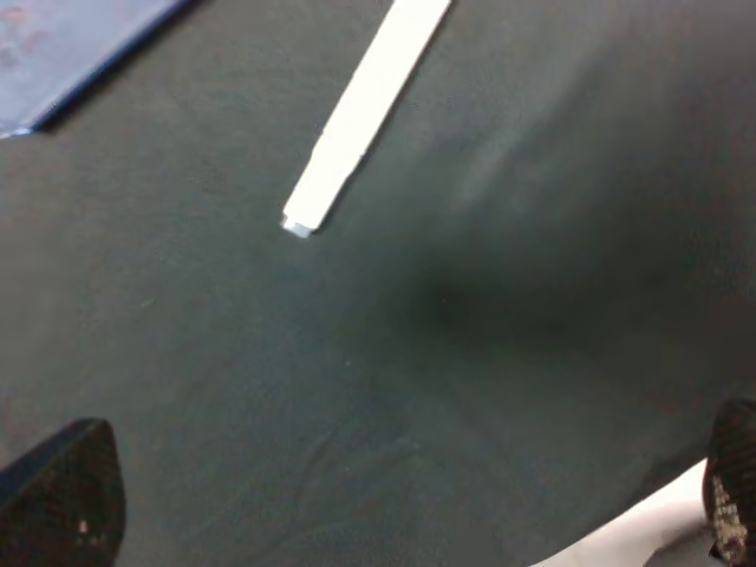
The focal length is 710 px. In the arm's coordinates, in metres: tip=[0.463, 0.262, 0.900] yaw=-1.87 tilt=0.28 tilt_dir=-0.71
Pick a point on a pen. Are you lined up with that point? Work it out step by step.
Pen: at (367, 106)
Where the gripper would land: (344, 308)
Offset right in the picture ≈ 0.009 m
Offset up in the picture ≈ 0.074 m
Picture right, in the arm's axes = (cos(yaw), sin(yaw)) = (cos(-1.87), sin(-1.87)) = (-0.295, -0.956)
Picture up, in the arm's axes = (-sin(yaw), cos(yaw)) = (0.956, -0.295)
Move = offset right * picture right + offset up * picture up = 0.009 * (-0.295, -0.956) + 0.074 * (0.956, -0.295) = (0.068, -0.030) m
Goal = tip + move = (0.463, 0.262) + (0.068, -0.030) = (0.531, 0.232) m
Distance to move = sqrt(0.068^2 + (-0.030)^2) = 0.074 m
Lined up (within 0.02 m)? 0.074 >= 0.02, so no
